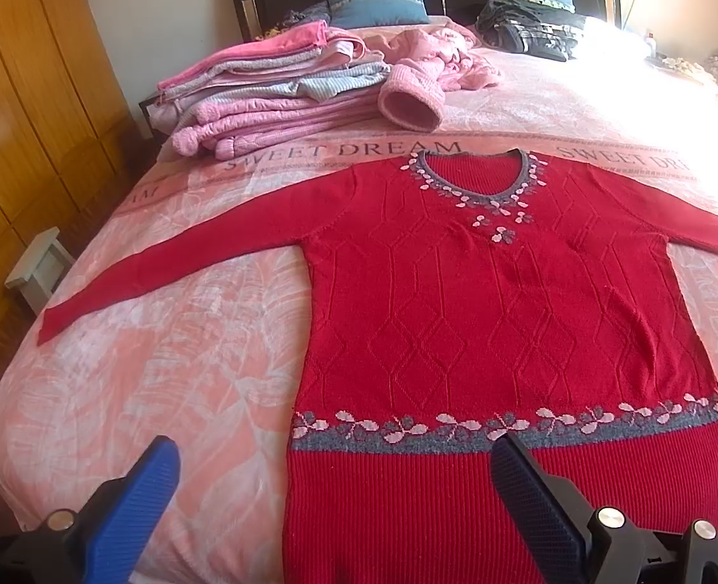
(1) how far the spot at (415, 474) from the bed @ (184, 377)
In meters, please.
Solution: roughly 0.232 metres
(2) Is the separation between the bed @ (184, 377) and the camera under 0.6 metres?
Solution: yes
(3) How far is the red sweater @ (468, 301) from the crumpled pink jacket @ (436, 54)? In meters, please.
Solution: roughly 0.841 metres
(4) From the camera's point of view, is the crumpled pink jacket @ (436, 54) or the red sweater @ (468, 301) farther away?
Solution: the crumpled pink jacket
